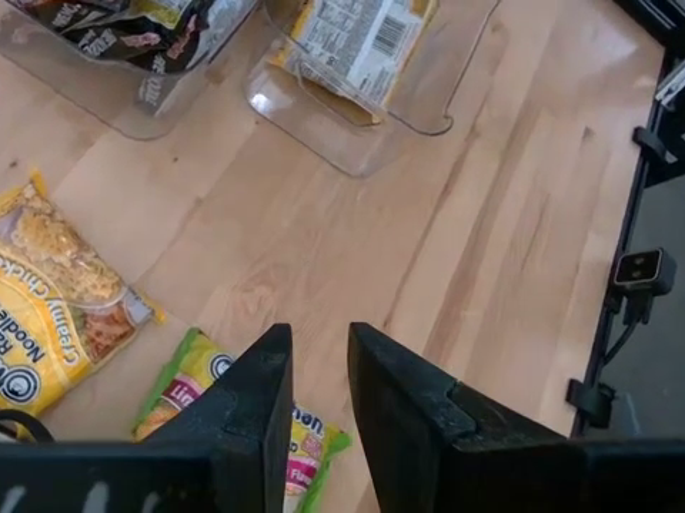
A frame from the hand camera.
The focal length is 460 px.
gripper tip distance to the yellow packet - 0.248 m
